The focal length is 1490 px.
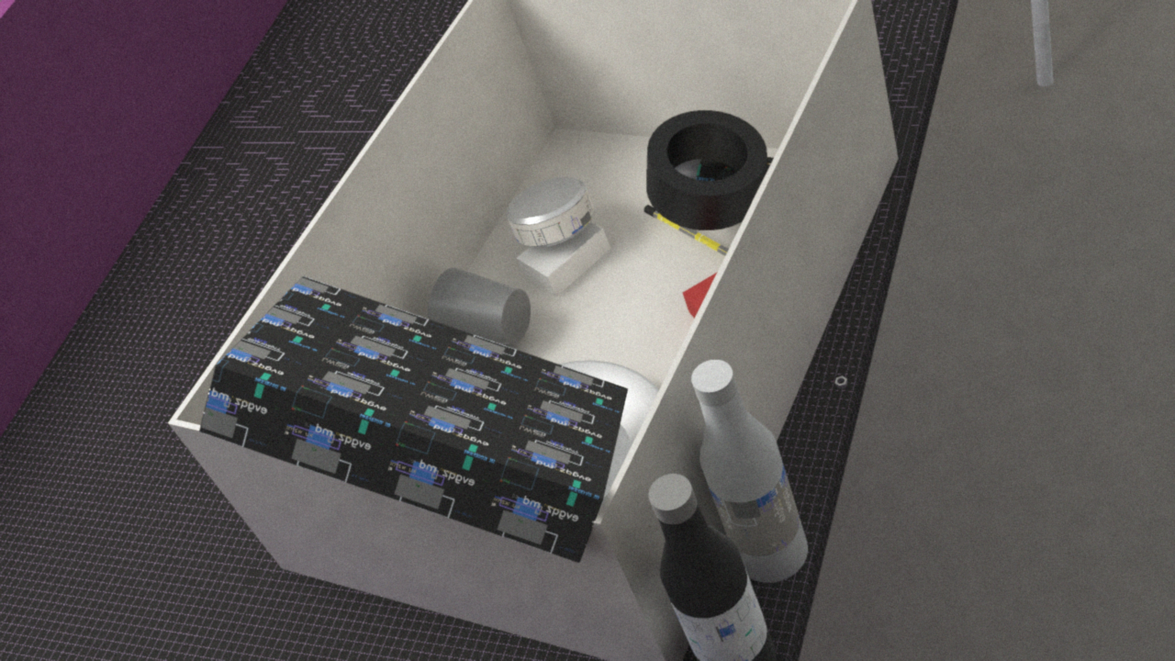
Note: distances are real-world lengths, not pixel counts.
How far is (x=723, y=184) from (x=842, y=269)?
0.451 ft

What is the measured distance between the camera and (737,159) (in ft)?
4.710

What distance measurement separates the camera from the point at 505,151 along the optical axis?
1.586 meters

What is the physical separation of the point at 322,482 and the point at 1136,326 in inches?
60.81

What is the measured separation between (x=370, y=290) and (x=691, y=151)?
0.339 m

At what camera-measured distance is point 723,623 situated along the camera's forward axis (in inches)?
42.37

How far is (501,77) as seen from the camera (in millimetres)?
1558

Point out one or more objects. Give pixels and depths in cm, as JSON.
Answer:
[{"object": "bottle", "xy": [747, 479], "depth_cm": 110.8}, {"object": "pencil", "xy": [688, 232], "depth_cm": 149.0}]

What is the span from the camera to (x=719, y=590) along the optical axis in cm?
105.0

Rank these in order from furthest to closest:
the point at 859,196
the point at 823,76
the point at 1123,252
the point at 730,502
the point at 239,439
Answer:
1. the point at 1123,252
2. the point at 859,196
3. the point at 823,76
4. the point at 730,502
5. the point at 239,439

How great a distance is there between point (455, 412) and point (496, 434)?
35 mm

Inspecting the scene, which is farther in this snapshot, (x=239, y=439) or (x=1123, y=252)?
(x=1123, y=252)

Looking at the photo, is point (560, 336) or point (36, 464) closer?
point (560, 336)

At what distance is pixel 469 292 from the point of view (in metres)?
1.427

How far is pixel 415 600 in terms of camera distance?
4.206 feet

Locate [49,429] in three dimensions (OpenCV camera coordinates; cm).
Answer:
(-57.2, 10.5, 157.8)

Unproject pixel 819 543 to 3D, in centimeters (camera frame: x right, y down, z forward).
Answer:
(19.1, 17.6, 122.5)

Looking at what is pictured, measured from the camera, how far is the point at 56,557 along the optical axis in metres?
1.450
